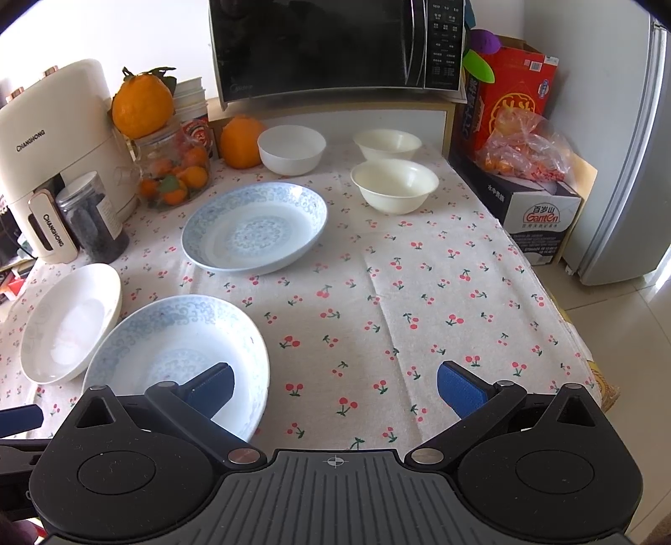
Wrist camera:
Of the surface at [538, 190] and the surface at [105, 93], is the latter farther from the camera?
No.
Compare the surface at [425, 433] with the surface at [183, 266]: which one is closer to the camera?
The surface at [425, 433].
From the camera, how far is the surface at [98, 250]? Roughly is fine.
About 34 cm.
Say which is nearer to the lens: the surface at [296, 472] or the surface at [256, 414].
The surface at [296, 472].
